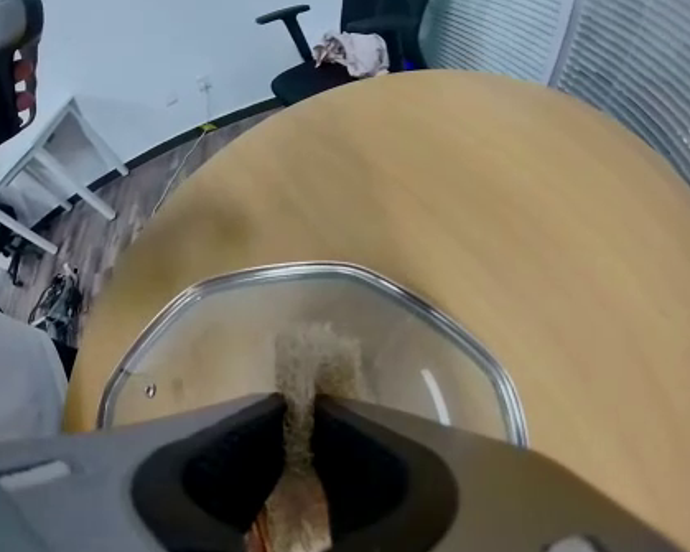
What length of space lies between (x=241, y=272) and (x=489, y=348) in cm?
19.1

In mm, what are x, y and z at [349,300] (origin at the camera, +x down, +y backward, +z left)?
(17, -172, -4)

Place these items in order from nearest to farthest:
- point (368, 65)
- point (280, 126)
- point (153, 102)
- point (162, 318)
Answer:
1. point (162, 318)
2. point (280, 126)
3. point (368, 65)
4. point (153, 102)

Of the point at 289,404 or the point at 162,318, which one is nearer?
the point at 289,404

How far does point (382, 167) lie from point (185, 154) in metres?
1.85

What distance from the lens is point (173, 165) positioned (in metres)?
1.40

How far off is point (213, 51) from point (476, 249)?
1871mm

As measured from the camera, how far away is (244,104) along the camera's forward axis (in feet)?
4.85

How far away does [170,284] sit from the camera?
18.6 cm

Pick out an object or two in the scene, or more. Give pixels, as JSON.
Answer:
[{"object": "glass", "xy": [186, 348]}]

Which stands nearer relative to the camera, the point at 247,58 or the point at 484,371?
the point at 484,371

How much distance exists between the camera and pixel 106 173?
4.489 ft

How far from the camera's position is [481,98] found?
28.7 centimetres

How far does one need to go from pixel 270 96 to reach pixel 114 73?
1.09 m

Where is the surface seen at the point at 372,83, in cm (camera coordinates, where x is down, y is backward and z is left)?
(-27.6, -30.9, -4.9)

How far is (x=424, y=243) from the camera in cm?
19.4

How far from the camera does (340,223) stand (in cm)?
20.4

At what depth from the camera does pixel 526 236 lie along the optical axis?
0.636 feet
